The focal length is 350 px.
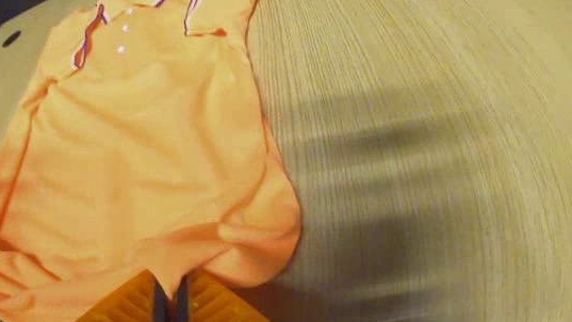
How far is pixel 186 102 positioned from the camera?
25.7cm

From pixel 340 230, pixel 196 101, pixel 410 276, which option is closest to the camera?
pixel 410 276

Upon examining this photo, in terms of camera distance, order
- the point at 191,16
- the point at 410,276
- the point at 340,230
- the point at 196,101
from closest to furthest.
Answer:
the point at 410,276, the point at 340,230, the point at 196,101, the point at 191,16

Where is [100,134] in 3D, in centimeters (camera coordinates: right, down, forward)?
(-15.6, -2.4, 25.7)

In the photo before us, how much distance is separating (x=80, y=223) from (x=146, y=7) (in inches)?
12.74

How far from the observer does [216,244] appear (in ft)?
0.517

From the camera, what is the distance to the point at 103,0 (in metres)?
0.408

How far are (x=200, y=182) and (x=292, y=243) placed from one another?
7.7 centimetres

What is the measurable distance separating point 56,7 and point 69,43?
262mm

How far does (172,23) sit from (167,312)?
1.111ft

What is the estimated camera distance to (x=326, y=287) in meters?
0.174

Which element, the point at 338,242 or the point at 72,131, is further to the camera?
the point at 72,131

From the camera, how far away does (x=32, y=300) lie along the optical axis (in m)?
0.149

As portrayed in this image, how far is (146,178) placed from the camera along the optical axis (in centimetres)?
22.5

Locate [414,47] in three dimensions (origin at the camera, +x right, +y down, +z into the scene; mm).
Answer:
(113, -97, 254)

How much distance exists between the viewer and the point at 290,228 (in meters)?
0.188

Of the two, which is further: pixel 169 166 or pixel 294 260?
pixel 169 166

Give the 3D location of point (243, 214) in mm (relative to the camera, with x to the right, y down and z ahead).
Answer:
(-23, 35, 195)

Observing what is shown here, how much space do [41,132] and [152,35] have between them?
0.171m

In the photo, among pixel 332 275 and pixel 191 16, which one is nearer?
pixel 332 275

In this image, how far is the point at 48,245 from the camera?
0.666 ft

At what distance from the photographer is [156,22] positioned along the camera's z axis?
0.343 metres

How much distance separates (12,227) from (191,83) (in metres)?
0.214
